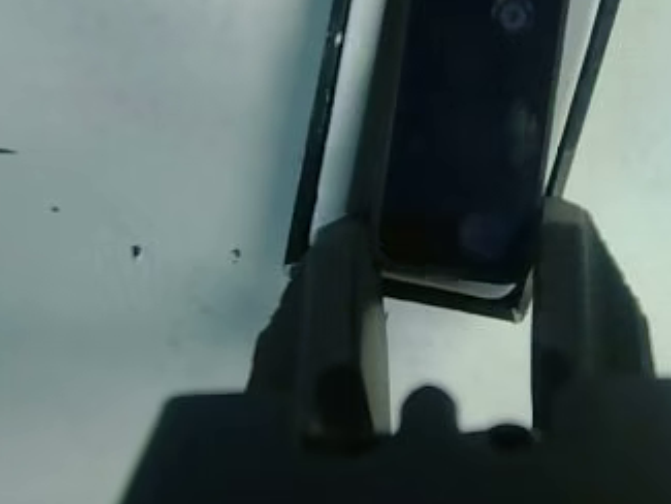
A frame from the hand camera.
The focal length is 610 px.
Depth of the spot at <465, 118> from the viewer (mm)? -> The z-distance from the camera to the spot at <465, 118> is 114 millimeters.
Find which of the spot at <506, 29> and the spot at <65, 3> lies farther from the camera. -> Comparing the spot at <506, 29> with the spot at <65, 3>, the object at greater depth is the spot at <65, 3>.
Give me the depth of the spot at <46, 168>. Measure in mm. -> In this image, the depth of the spot at <46, 168> is roughly 143 millimeters.
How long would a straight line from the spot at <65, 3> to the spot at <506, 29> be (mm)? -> The direct distance between the spot at <65, 3> and the spot at <506, 29> works out to 89 millimeters.
